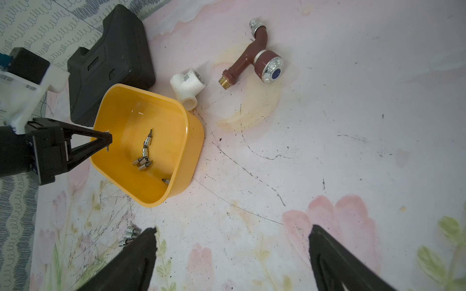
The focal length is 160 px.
<question>Would it be false to say the brown tap near (266, 61) is to the left of the white pipe fitting near (188, 84) from the camera's view?
A: yes
B: no</question>
<answer>A</answer>
<question>With x increasing toward the image's left edge, which of the white pipe fitting near (188, 84) or the brown tap near (266, 61) has the smaller x?
A: the white pipe fitting
B: the brown tap</question>
<answer>B</answer>
